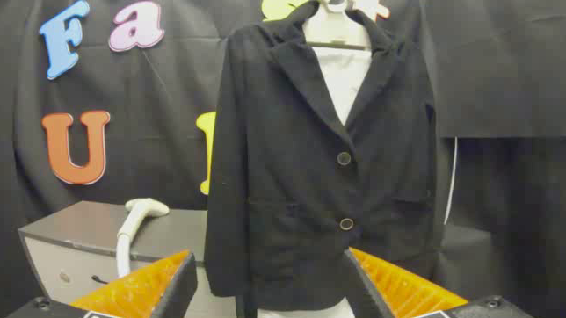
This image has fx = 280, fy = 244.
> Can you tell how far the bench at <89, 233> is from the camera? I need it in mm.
Roughly 486 mm.
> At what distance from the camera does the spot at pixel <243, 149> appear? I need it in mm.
Roughly 467 mm.
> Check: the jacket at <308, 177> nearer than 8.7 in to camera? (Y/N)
N.
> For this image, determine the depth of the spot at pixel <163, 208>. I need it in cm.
Roughly 69.7 cm.
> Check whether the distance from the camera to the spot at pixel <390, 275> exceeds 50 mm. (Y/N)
Y.
